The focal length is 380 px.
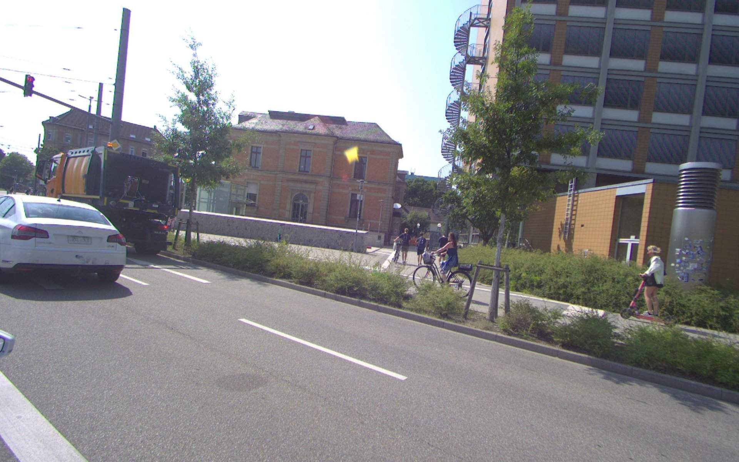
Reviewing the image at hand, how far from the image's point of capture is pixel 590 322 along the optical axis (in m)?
6.95

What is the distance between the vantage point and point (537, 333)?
715 centimetres

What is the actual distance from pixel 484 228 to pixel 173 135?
827 inches

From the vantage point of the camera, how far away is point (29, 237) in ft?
19.4

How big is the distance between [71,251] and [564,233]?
24.4 metres

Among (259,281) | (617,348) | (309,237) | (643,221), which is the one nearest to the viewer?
(617,348)

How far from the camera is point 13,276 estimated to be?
621 centimetres

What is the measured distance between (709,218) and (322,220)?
34.9 m

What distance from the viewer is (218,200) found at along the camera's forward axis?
3472 cm

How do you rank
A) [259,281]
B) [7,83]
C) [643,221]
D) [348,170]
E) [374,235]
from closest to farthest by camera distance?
[259,281], [7,83], [643,221], [374,235], [348,170]

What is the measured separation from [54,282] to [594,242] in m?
22.9

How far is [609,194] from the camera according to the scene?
65.8 feet

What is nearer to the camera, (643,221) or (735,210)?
(735,210)

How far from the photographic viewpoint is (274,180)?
1712 inches

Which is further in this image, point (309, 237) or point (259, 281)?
point (309, 237)

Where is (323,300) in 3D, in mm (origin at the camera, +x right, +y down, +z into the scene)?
(-1062, 1272, 8442)

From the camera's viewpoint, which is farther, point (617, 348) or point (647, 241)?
point (647, 241)

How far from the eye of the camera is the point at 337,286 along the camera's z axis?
8.95m

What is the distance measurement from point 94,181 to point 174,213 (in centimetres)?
230

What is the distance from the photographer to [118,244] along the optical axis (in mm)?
6822

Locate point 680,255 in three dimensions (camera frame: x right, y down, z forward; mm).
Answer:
(8715, 368, 10707)

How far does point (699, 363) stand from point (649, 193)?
1443cm

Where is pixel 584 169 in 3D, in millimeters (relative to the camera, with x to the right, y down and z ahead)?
(3963, -1290, 7047)
